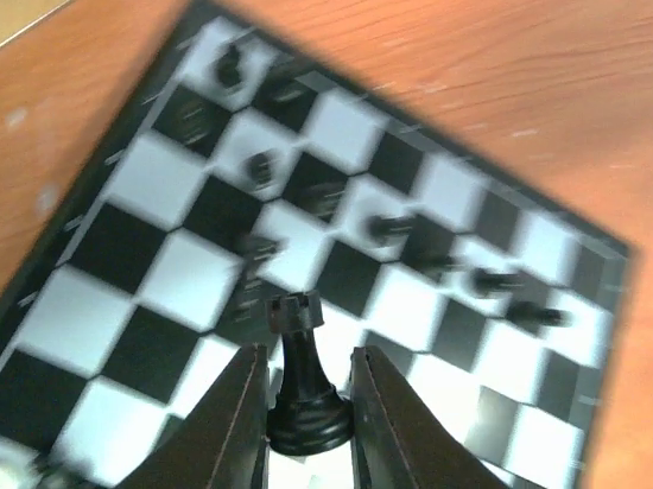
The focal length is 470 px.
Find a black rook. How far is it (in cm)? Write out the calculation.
Pixel: (306, 388)
Endpoints: (309, 292), (309, 455)
Size in pixels = 455 − 292 = 163 px
Actual size ≈ 3.0 cm
Distance = focal length × actual size ÷ size in pixels = 470 × 3.0 ÷ 163 = 8.7 cm
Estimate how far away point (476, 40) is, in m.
0.290
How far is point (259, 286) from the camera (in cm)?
20.5
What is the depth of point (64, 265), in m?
0.185
